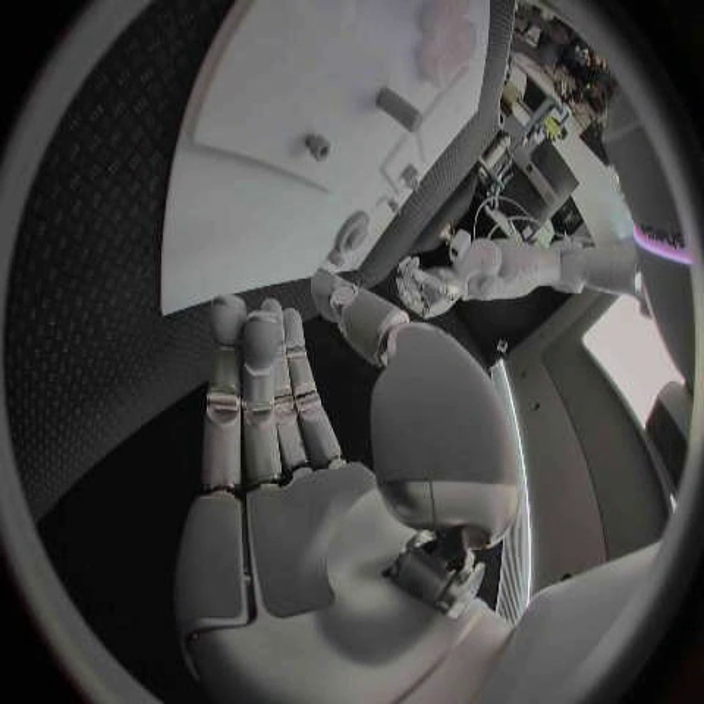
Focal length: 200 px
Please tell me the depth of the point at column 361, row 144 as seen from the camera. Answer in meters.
It's roughly 0.155 meters from the lens.
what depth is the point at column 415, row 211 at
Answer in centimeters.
Around 45.5 centimeters.
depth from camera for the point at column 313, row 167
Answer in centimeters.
Depth: 14.0 centimeters.
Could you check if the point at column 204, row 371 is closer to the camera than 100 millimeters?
No
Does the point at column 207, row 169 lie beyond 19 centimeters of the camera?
No
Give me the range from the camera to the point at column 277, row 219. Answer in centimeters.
The camera is 15.9 centimeters from the point at column 277, row 219.
